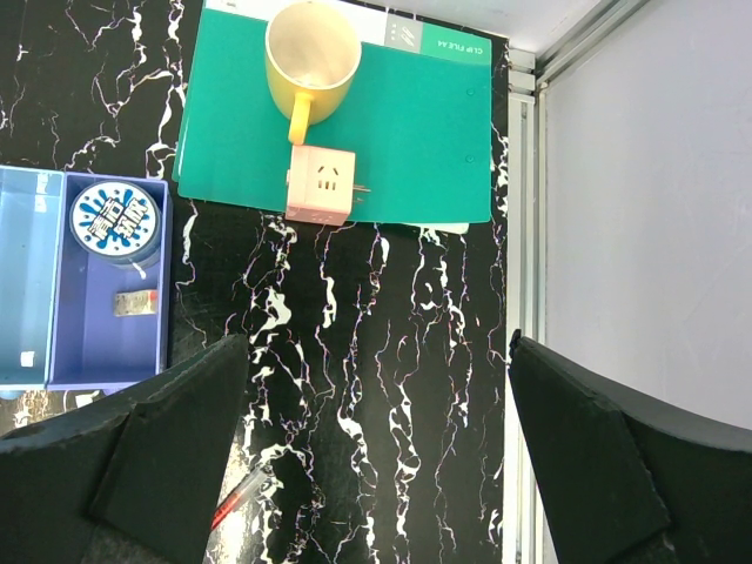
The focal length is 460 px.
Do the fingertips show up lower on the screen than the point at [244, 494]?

no

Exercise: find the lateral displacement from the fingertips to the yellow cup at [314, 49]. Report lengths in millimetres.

left by 61 millimetres

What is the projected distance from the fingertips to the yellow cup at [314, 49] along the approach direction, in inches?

15.0 inches

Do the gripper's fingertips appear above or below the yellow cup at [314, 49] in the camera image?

below

